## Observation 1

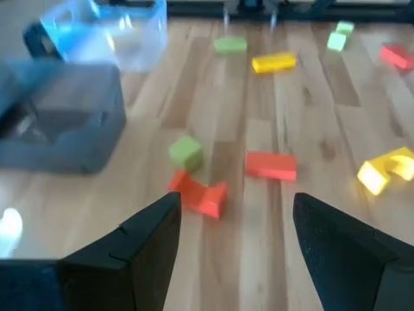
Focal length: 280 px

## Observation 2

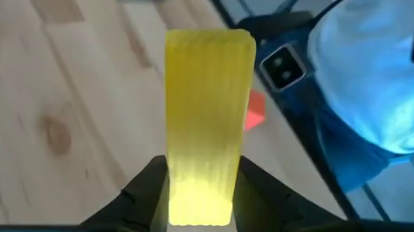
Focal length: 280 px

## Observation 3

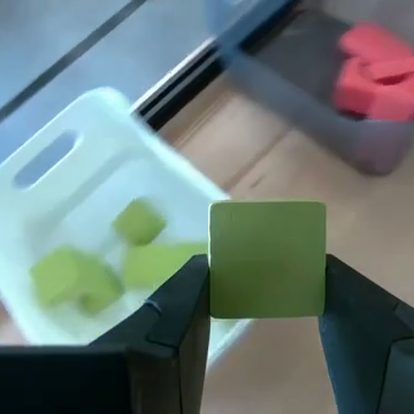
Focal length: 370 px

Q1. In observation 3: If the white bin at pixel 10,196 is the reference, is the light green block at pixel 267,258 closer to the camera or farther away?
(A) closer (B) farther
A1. A

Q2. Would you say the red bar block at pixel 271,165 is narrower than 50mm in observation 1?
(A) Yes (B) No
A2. A

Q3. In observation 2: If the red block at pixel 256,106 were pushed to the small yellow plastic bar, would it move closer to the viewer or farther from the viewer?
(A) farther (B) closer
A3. B

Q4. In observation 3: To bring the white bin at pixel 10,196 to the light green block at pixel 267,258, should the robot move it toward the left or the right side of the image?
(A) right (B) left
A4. A

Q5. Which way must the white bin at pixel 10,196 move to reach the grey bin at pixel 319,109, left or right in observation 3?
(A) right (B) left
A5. A

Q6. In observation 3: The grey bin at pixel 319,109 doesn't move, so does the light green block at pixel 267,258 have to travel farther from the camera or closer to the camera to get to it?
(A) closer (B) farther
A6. B

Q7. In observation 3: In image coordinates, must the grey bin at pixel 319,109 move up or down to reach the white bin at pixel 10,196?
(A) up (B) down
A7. B

